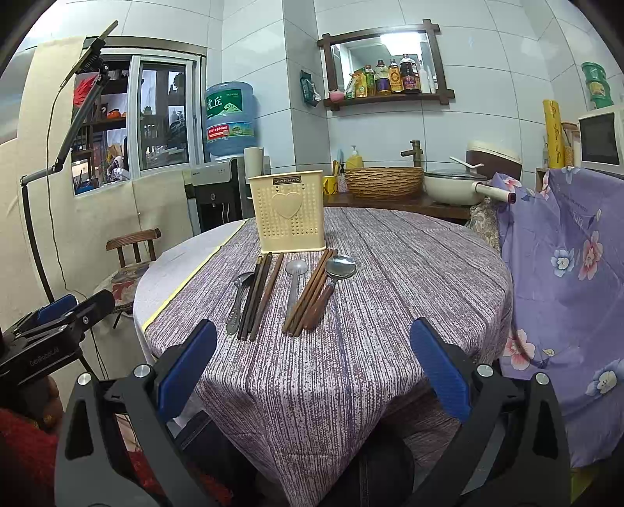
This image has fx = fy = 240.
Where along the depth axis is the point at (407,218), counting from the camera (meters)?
0.675 m
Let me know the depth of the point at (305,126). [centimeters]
116.8 cm
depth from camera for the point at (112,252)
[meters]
0.775 m
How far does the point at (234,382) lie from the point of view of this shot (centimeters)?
18.2 cm
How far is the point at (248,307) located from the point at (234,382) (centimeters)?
11.8 cm
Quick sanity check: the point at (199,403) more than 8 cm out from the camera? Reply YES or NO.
YES
